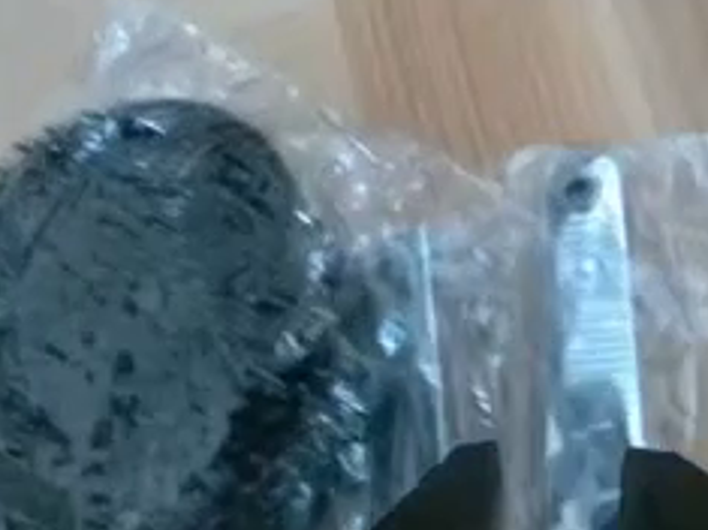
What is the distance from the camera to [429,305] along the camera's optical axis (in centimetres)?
14.3

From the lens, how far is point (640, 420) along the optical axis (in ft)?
0.423

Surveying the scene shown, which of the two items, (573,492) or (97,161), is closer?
(573,492)

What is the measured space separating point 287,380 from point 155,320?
2.4 centimetres

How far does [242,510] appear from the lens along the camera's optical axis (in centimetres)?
14.3

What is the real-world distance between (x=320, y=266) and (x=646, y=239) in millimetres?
49

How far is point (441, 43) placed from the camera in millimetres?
163

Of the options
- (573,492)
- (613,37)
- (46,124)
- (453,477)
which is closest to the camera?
(453,477)

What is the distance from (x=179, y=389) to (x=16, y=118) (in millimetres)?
70

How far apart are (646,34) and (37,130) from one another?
0.109 m

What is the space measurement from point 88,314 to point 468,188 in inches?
2.48

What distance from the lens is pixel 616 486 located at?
0.126m

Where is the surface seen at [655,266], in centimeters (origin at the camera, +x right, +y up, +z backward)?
(4.3, 0.0, -13.6)

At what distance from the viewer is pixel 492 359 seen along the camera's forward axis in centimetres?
13.7

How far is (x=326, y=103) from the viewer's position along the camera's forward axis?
0.167m

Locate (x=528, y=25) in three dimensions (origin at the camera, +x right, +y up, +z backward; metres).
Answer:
(0.029, 0.039, -0.158)

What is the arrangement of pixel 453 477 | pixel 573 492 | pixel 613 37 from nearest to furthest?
pixel 453 477 < pixel 573 492 < pixel 613 37

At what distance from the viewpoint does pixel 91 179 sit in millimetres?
167

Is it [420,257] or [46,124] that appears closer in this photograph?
[420,257]

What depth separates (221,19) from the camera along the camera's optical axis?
18.0 centimetres

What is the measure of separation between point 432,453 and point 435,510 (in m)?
0.051

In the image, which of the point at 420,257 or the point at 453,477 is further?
the point at 420,257

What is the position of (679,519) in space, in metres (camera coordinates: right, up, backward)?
(0.028, -0.022, -0.081)
